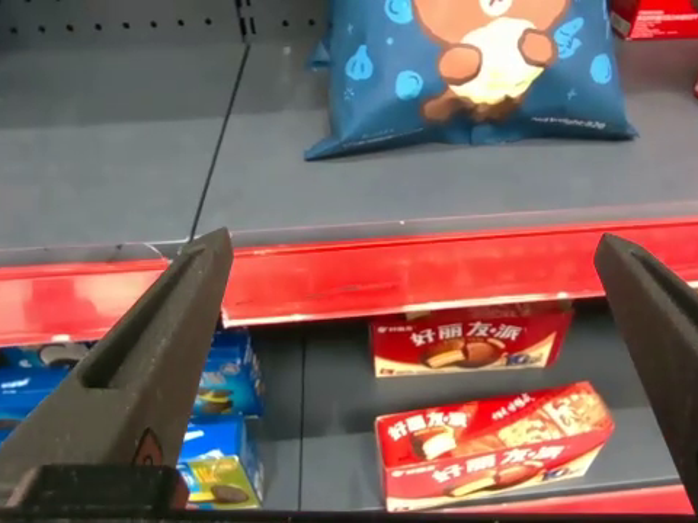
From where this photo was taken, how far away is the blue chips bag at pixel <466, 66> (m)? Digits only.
0.274

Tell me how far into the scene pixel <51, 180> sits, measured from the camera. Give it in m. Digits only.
0.303

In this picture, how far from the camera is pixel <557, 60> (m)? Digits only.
0.268

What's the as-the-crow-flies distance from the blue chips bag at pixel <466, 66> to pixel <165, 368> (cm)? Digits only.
25.1

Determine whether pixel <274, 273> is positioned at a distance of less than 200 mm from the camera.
no

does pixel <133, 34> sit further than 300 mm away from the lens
yes

